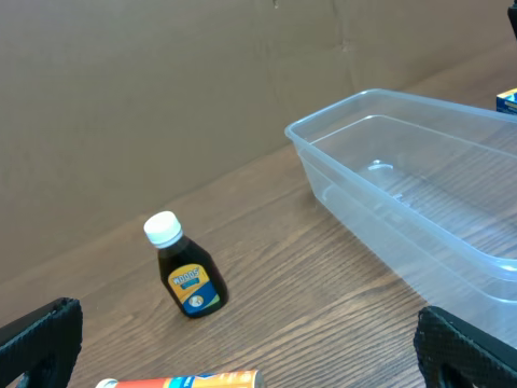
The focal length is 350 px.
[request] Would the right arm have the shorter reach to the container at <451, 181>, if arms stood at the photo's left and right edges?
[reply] Yes
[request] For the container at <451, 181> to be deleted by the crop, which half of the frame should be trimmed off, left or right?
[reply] Right
